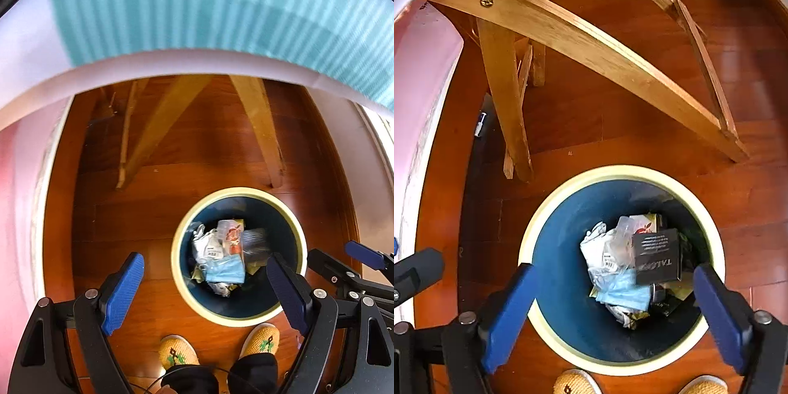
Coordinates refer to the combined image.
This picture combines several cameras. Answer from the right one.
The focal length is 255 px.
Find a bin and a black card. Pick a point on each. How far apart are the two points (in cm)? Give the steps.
Bin: pixel (541, 225), depth ≈ 29.8 cm
Black card: pixel (657, 257), depth ≈ 38.3 cm
Difference in the image plane ≈ 16.5 cm
Depth difference = 38.3 − 29.8 = 8.5 cm
Total distance = √(difference in the image plane² + depth difference²) = √(16.5² + 8.5²) = 18.6 cm
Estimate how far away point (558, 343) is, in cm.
27.2
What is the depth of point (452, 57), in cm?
43.7
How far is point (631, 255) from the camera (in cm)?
40.1
